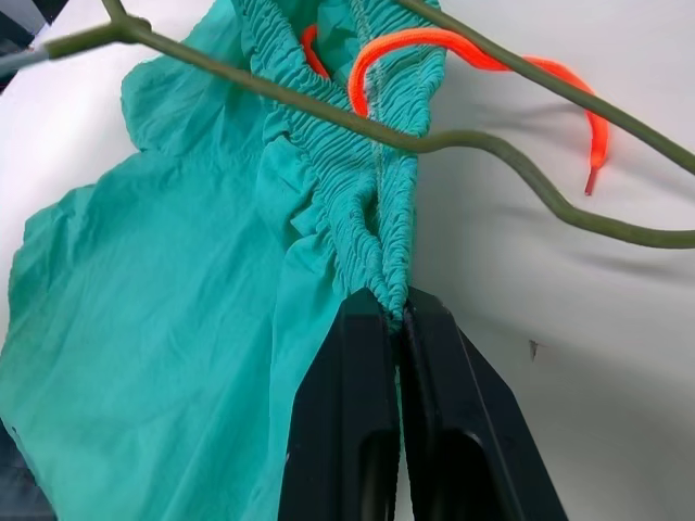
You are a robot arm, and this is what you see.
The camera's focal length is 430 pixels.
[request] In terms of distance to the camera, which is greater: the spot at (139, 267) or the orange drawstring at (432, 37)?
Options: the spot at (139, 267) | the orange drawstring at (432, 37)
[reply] the spot at (139, 267)
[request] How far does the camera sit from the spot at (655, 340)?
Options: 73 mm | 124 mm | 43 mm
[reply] 124 mm
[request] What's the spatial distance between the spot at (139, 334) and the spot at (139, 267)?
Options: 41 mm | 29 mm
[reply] 41 mm
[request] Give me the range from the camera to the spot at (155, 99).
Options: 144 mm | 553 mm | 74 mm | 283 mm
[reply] 283 mm
